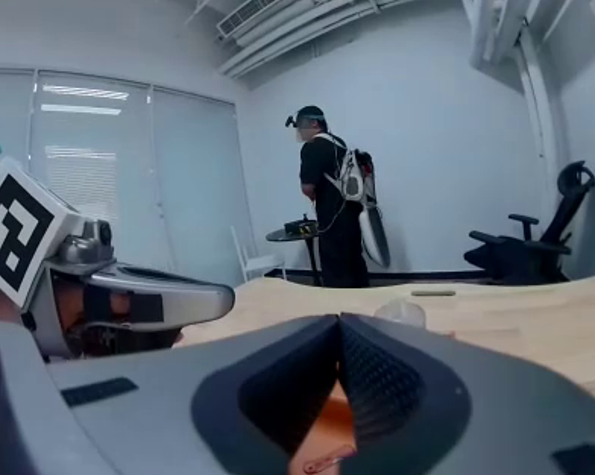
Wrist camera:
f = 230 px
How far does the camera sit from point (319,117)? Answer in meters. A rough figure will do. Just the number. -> 1.39
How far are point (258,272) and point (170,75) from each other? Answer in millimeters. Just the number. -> 2344
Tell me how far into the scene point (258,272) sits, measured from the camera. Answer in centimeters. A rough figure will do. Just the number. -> 268
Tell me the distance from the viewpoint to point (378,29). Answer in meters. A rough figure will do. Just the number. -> 1.61
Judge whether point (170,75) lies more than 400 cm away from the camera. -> No.
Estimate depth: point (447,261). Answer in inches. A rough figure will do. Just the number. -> 71
